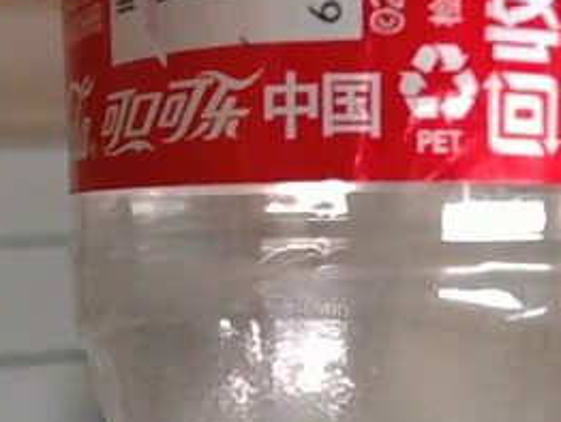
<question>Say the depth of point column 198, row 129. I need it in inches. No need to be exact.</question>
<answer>3 in from the camera.</answer>
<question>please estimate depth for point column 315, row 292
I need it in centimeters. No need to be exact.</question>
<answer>7 cm.</answer>
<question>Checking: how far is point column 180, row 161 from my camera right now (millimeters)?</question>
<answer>About 71 mm.</answer>
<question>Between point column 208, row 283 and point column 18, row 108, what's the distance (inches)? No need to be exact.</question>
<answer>approx 26 in</answer>
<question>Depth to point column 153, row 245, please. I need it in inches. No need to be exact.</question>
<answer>Roughly 3 in from the viewpoint.</answer>
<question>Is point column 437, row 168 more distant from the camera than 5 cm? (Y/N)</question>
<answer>Y</answer>
